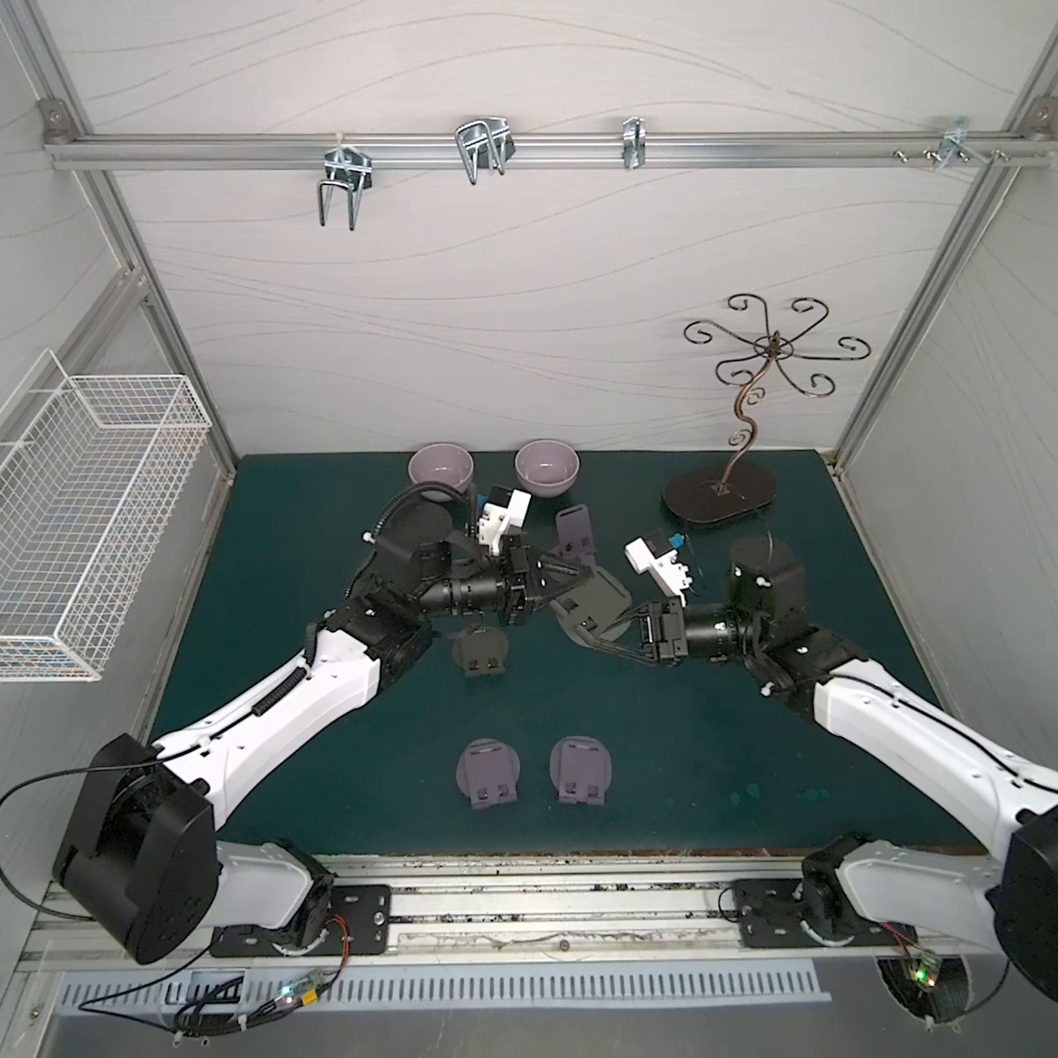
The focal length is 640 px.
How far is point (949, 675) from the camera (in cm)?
99.8
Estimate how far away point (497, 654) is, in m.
0.966
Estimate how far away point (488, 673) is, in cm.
95.1
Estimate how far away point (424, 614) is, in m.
0.615
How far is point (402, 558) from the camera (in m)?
0.575
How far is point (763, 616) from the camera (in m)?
0.630
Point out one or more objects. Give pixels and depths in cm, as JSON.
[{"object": "brown metal jewelry stand", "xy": [718, 494], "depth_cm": 116.8}]
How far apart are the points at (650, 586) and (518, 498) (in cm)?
18.3
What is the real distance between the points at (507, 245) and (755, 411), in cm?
46.2
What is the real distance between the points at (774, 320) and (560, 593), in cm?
60.6
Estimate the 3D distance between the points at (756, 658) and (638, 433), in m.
0.664
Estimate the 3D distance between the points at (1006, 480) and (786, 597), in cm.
48.0
